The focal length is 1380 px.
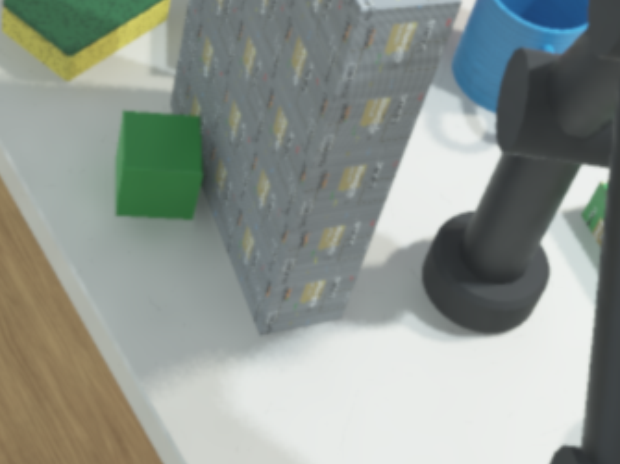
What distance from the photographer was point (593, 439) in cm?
68.2

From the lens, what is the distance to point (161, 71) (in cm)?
97.2

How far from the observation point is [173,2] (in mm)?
1016

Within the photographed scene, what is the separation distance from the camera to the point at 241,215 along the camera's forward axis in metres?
0.848

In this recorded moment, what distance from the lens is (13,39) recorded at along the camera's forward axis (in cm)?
95.8

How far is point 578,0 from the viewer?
1.002 m

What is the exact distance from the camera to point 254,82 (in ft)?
2.589
